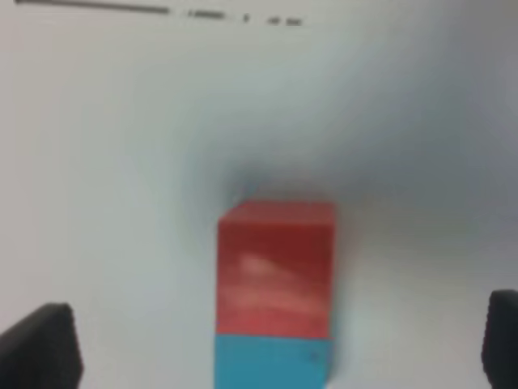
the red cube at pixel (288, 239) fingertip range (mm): 42
